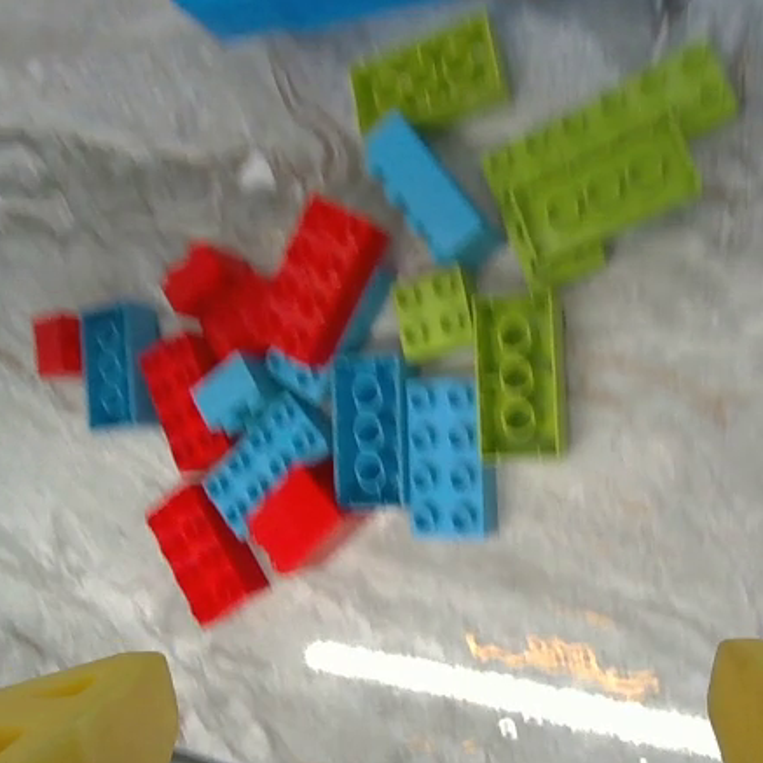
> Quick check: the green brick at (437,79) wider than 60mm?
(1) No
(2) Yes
(1) No
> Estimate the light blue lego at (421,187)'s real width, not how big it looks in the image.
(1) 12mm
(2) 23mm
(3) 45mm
(2) 23mm
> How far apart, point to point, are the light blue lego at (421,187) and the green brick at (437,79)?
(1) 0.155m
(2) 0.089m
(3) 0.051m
(3) 0.051m
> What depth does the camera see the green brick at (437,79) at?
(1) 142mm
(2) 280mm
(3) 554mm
(2) 280mm
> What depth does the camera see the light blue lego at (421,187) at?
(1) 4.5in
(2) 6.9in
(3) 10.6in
(3) 10.6in
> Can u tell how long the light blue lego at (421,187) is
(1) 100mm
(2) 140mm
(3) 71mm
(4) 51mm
(3) 71mm
